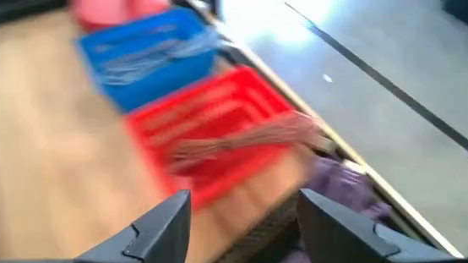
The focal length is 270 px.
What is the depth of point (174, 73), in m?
0.319
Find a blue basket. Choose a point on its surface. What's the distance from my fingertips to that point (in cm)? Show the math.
Where the fingertips would meet: at (249, 199), depth ≈ 10.9 cm
Blue basket: at (144, 64), depth ≈ 35.8 cm
Forward = object depth - fingertip depth = 35.8 - 10.9 = 24.9 cm
Right of the fingertips ≈ -11.3 cm
Down from the fingertips ≈ -13.3 cm
Total distance = √(forward² + right² + down²) = √(24.9² + (-11.3)² + (-13.3)²) = 30.4 cm
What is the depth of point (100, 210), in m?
0.271
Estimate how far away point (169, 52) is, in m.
0.339
